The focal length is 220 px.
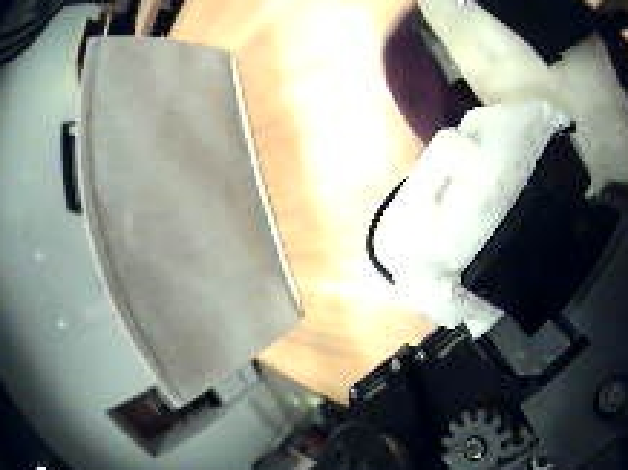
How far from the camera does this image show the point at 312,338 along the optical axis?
0.260m

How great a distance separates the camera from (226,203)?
18.8 centimetres

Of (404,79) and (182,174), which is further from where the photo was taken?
(182,174)

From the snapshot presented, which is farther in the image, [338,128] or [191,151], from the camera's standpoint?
[191,151]

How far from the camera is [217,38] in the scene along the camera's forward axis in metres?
0.205

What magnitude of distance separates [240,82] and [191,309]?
0.224 m

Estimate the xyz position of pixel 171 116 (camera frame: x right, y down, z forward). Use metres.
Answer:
(-0.123, -0.093, 0.149)

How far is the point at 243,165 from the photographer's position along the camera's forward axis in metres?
0.202

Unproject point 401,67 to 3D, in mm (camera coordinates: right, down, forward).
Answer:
(42, -83, 83)

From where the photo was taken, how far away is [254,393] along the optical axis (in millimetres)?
2903

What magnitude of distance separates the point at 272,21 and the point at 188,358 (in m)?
0.301

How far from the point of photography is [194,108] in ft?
0.536

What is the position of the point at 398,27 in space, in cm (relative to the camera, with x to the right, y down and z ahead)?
(4.3, -11.0, 7.8)

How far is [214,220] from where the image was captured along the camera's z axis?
0.591 ft

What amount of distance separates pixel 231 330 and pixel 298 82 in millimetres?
217

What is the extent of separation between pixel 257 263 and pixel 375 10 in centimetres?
22.6

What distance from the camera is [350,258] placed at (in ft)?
0.578

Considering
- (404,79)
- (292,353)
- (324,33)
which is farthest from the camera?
(292,353)

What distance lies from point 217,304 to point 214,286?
0.59 inches

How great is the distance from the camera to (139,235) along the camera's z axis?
0.136m

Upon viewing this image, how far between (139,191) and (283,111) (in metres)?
0.133

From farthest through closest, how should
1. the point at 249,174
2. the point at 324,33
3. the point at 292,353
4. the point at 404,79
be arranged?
1. the point at 292,353
2. the point at 249,174
3. the point at 324,33
4. the point at 404,79

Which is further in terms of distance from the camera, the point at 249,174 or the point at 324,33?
the point at 249,174
